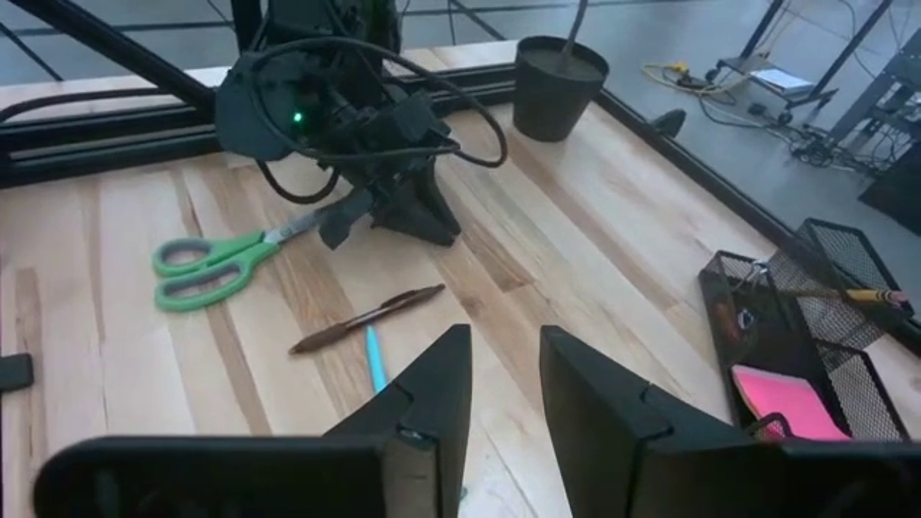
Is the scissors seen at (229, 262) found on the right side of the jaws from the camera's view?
nope
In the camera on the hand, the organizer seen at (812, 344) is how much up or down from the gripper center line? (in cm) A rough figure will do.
down by 16cm
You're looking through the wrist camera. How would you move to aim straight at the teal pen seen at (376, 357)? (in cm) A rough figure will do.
left by 8cm, down by 14cm
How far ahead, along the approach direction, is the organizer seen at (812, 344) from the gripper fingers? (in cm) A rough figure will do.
26cm
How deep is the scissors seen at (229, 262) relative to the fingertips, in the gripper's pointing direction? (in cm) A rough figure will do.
27cm
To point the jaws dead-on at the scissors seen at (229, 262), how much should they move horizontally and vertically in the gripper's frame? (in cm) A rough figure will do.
left by 21cm, down by 8cm
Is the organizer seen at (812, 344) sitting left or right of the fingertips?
right
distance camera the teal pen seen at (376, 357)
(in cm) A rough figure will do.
36cm
